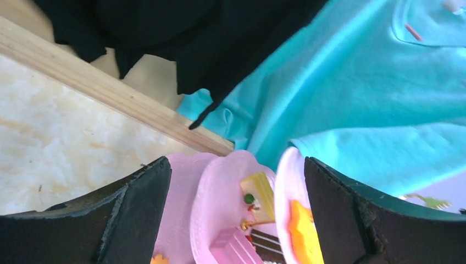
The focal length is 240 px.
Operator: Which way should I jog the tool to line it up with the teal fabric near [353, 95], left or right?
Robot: Measured against the claw, the teal fabric near [353, 95] lies right.
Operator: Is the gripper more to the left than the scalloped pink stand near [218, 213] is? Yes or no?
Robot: No
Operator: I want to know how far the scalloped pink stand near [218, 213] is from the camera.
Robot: The camera sees the scalloped pink stand near [218, 213] at a depth of 11.4 inches.
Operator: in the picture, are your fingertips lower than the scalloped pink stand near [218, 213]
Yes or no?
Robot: No.
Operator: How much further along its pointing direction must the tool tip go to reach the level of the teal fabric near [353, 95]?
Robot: To be level with the teal fabric near [353, 95], the gripper must still advance 6.1 inches.
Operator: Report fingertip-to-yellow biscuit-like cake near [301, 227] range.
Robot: The separation between the fingertips and the yellow biscuit-like cake near [301, 227] measures 4.5 inches.
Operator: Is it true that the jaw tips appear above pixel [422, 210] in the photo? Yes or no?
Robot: Yes.
